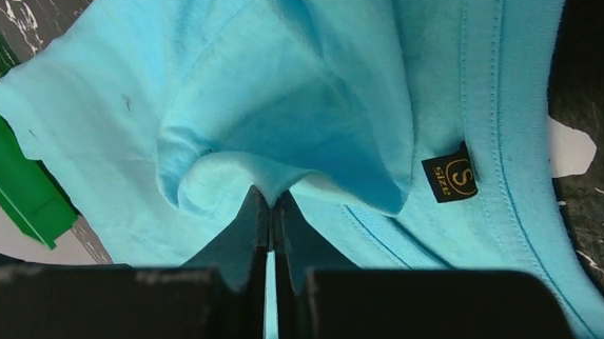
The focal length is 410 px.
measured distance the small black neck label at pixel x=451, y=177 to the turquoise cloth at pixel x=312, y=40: 2.6 in.
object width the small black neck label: 0.6 in.
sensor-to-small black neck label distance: 5.3 in.
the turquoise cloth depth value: 5.6 in.
